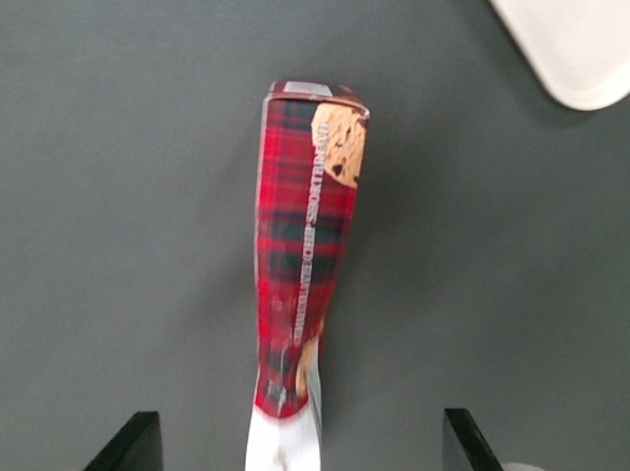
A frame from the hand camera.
Where does the cream-white tray located at (604, 13) sit, left or right, with respect to the gripper?
Answer:
Easy: right.
Given the gripper's current pointing direction, how far ahead of the fingertips is the box located at (303, 263)?
Answer:
7.6 cm or so.
Is the cream-white tray located at (604, 13) still farther away than 30 cm along the line the tool tip is pointing? (yes/no)
Answer:
No
Is the gripper's aim off the box located at (303, 263) by no more than 2 cm? (yes/no)
Answer:
No
Need the vertical delta between the gripper's pointing axis and the cream-white tray located at (604, 13) in end-effector coordinates.
Answer:
Offset is 16.9 cm up.
